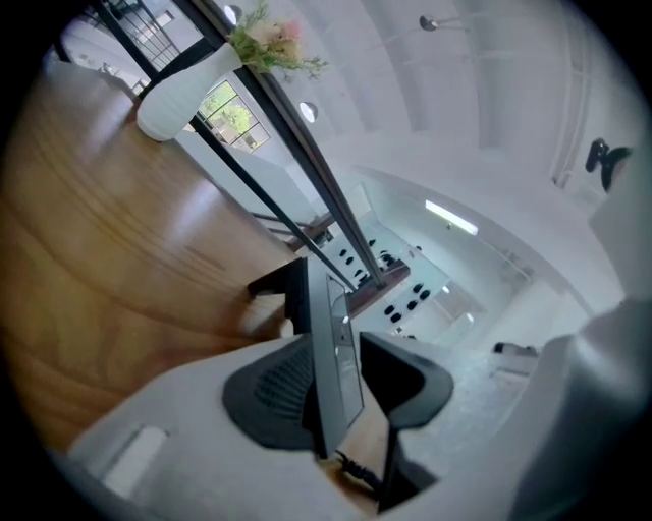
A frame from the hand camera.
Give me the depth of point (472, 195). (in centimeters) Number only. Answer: 134.8
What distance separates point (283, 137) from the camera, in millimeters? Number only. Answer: 374
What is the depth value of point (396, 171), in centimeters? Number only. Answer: 218.8
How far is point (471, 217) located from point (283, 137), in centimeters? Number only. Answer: 198.6
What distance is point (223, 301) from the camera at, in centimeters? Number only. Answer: 16.4
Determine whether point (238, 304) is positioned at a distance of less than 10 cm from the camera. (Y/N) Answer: N
